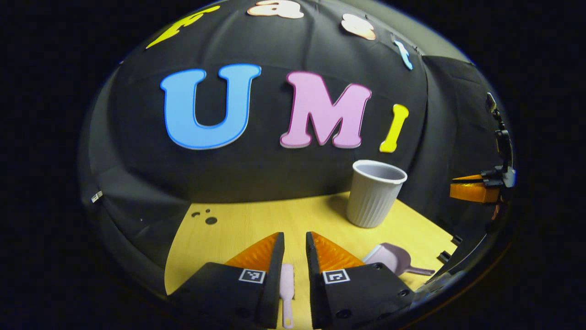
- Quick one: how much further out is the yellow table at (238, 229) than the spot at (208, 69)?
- 6 in
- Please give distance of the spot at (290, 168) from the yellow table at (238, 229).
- 11 in
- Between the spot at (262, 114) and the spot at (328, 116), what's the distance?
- 8 in
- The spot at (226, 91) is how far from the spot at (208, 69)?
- 4 in
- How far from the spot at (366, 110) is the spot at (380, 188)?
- 12 in
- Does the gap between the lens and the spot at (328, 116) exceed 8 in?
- Yes
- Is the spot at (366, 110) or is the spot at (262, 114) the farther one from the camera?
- The spot at (366, 110)
